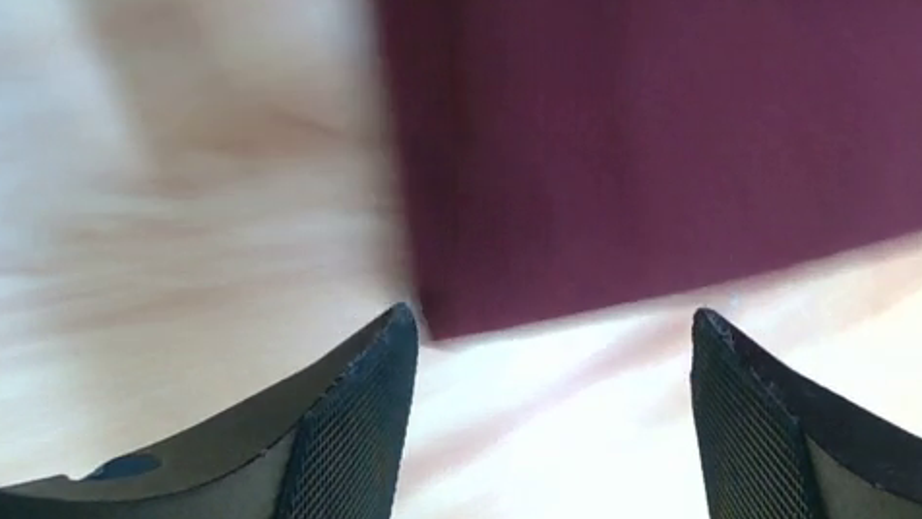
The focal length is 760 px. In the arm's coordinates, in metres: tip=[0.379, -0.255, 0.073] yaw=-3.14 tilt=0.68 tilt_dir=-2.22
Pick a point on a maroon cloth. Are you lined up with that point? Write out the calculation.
Maroon cloth: pixel (727, 20)
Spot straight below the gripper: (457, 242)
Error right in the image ≈ 0.078 m
Error up in the image ≈ 0.055 m
Image right, in the arm's axes = (cos(yaw), sin(yaw)) = (cos(-3.14), sin(-3.14)) = (-1.000, -0.002)
Image up, in the arm's axes = (-sin(yaw), cos(yaw)) = (0.002, -1.000)
Move = error right × image right + error up × image up = 0.078 × (-1.000, -0.002) + 0.055 × (0.002, -1.000) = (-0.078, -0.055) m
New position = tip + move = (0.379, -0.255) + (-0.078, -0.055) = (0.301, -0.310) m
Distance to move = √((-0.078)² + (-0.055)²) = 0.095 m
Lined up (within 0.02 m)? 0.095 ≥ 0.02, so no
